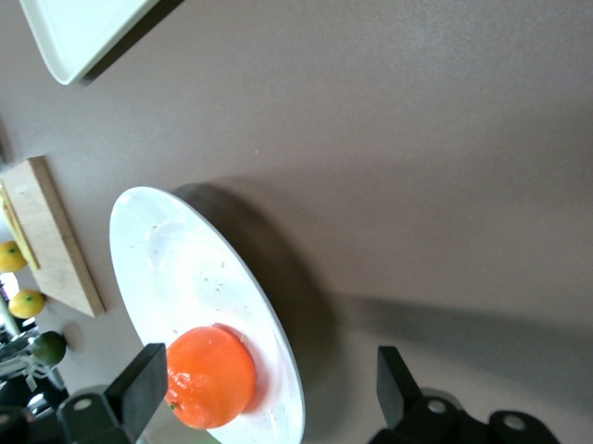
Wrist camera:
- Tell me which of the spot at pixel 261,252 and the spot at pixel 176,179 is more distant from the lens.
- the spot at pixel 176,179
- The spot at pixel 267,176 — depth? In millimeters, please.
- approx. 202 millimeters
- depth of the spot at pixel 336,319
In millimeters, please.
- approx. 204 millimeters
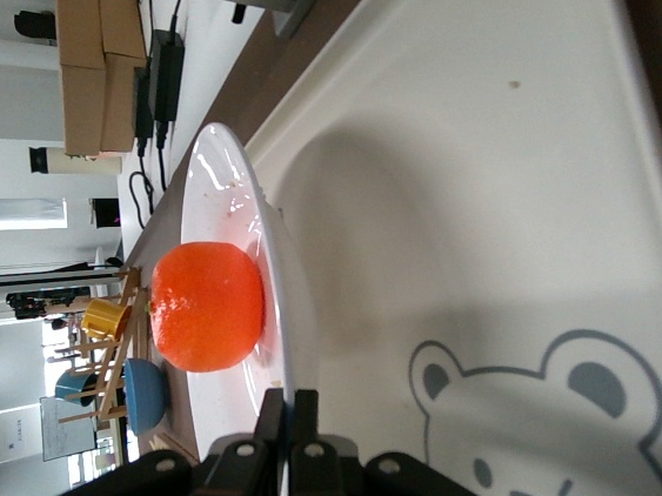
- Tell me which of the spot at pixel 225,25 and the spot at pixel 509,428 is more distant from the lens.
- the spot at pixel 225,25
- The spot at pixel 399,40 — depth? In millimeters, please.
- approx. 199 millimeters
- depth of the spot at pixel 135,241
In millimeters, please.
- approx. 998 millimeters
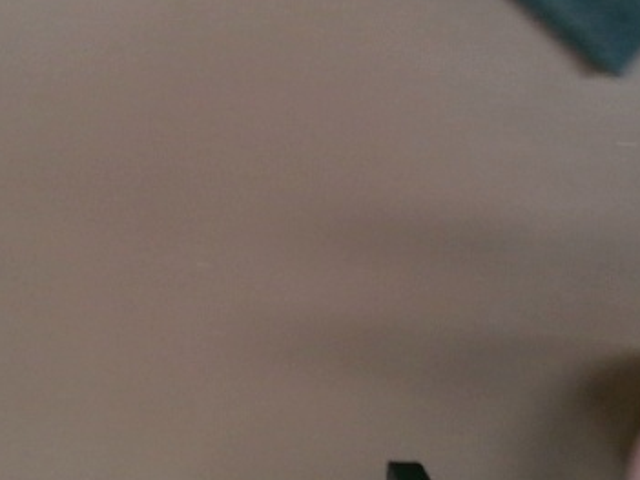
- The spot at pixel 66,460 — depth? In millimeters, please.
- approx. 542 millimeters
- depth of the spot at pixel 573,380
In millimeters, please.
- approx. 576 millimeters
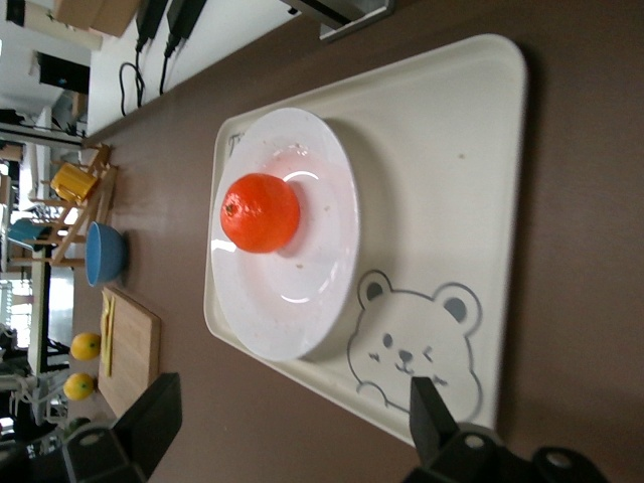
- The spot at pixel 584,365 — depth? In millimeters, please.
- approx. 199 millimeters
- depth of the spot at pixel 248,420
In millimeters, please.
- approx. 432 millimeters
